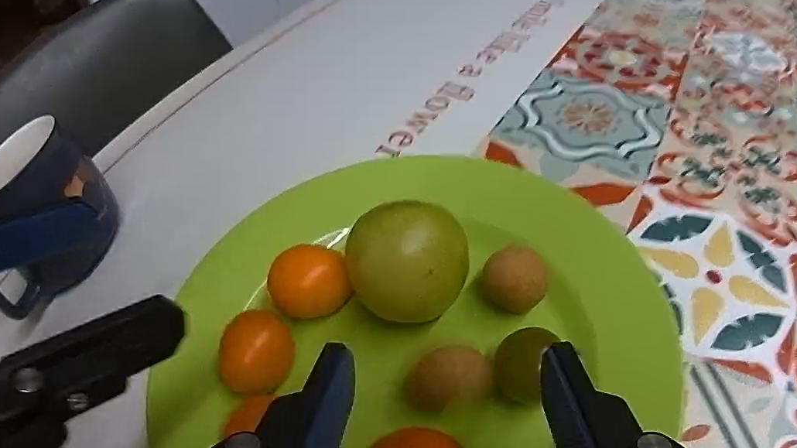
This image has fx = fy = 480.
Tell me how wide the green fruit at x=408, y=253 is. Tell me briefly. -> Maybe 0.047 m.
Jaw opening for the round brown fruit at x=515, y=274? Tell me briefly. -> It's about 0.027 m across.
Estimate how far from the lens the green fruit at x=408, y=253 is. Tell me briefly. -> Roughly 0.176 m from the viewpoint.
